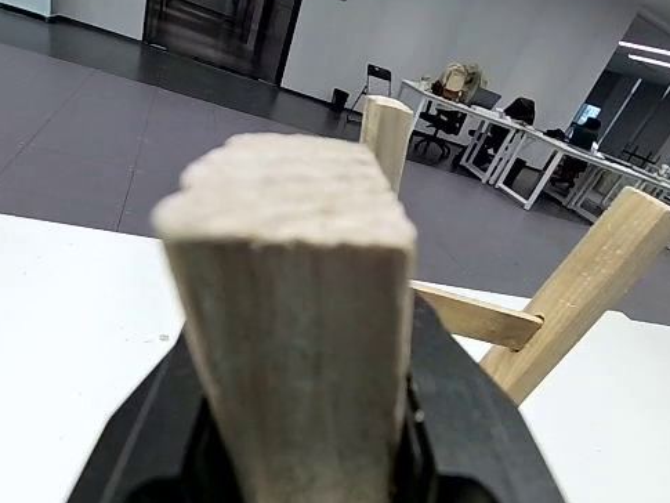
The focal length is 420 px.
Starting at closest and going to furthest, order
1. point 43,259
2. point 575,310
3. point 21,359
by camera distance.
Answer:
point 575,310 < point 21,359 < point 43,259

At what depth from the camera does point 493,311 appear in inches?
7.13

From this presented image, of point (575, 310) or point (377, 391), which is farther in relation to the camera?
point (575, 310)

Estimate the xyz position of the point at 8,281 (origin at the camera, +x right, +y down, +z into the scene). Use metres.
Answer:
(-0.239, 0.022, 0.308)

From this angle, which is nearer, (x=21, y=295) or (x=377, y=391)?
(x=377, y=391)

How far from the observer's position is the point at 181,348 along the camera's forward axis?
0.218 feet

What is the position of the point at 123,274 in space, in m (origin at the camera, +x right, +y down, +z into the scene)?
(-0.179, 0.020, 0.357)

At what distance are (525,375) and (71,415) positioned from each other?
0.253 meters

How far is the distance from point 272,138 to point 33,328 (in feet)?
0.967

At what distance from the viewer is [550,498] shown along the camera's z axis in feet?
0.171

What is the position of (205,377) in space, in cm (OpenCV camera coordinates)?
(-1.7, 1.7, 5.5)

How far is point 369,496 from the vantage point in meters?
0.062

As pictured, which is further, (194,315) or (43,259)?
(43,259)

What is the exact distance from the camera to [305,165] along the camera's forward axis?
0.063 meters

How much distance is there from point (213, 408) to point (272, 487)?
1.6 cm

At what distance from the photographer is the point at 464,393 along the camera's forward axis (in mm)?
61

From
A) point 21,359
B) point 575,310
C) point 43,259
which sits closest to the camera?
point 575,310

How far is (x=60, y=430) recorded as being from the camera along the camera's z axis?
0.232 m

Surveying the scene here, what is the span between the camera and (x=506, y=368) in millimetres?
200

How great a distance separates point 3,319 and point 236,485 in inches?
11.69

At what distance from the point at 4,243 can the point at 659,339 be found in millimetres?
831

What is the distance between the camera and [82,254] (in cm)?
36.0
